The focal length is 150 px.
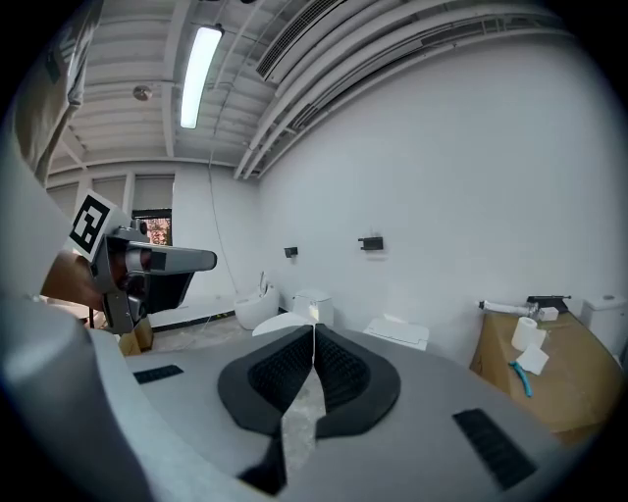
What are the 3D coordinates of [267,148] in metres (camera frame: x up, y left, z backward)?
(1.483, 0.670, -1.787)

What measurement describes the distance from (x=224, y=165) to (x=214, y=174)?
0.836ft

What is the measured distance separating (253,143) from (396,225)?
200.1 cm

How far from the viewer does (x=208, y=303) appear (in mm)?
2113

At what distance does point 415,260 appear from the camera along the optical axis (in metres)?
0.919

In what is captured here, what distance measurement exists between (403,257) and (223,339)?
2237 mm

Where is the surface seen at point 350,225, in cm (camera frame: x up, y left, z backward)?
(24.6, -32.6, -130.5)

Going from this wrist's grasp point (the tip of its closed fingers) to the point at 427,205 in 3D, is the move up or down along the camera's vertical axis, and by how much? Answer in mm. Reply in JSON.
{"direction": "up", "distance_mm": 371}

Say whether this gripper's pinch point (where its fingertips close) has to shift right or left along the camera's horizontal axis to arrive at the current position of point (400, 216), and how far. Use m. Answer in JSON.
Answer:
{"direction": "right", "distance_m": 0.630}

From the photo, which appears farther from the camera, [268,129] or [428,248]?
[268,129]

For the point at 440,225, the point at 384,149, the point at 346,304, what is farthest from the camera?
the point at 346,304

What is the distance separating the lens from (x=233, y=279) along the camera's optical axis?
7.908ft

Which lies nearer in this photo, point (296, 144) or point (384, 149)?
point (384, 149)

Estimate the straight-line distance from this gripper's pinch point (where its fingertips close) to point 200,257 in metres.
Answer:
0.142

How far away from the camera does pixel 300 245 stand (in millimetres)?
1884

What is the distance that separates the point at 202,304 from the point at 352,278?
240.1 cm

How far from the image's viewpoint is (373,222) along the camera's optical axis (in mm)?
1139

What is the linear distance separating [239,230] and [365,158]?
2.340 m

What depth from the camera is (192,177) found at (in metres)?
1.978

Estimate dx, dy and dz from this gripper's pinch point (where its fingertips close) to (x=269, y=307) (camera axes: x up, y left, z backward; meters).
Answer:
(-0.713, 0.632, -1.862)

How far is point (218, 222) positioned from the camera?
229.0 centimetres

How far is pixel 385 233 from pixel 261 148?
198.4 centimetres

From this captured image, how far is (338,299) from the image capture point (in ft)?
4.883

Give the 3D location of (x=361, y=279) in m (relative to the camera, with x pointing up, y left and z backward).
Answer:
(-0.238, -0.416, -1.269)

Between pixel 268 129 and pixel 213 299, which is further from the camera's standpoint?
pixel 213 299

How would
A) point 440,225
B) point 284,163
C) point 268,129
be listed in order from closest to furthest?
point 440,225 → point 268,129 → point 284,163

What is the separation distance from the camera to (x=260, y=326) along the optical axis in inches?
45.04
